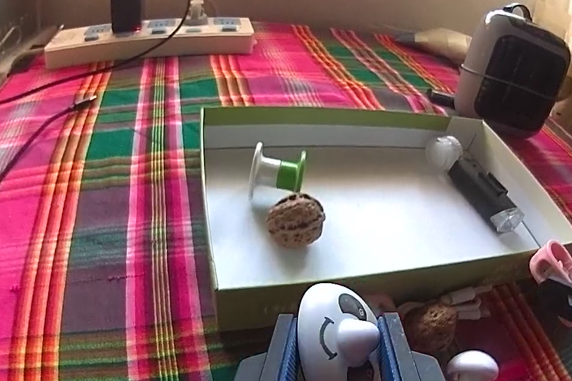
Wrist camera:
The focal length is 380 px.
If the image is rotated 180 degrees, which side of the walnut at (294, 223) does the pink clip end up on: left or right? Return JSON. -> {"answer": "left"}
Which way, left or right, should the view swing so the shot moves off the pink clip and onto the walnut? Return JSON. -> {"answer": "left"}
Suppose the walnut gets the label 'smaller item' and the box at (402, 234) gets 'larger item'. Is that labeling mistaken? Return JSON. -> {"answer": "no"}
Suppose the length of the walnut minus the length of the box at (402, 234) came out above zero. Must something have gone wrong? Return JSON. -> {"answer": "yes"}
Which way should the camera turn, right or left, for the box at (402, 234) to still be visible after whatever is at the centre of the current view has left the frame? Return JSON. -> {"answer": "right"}
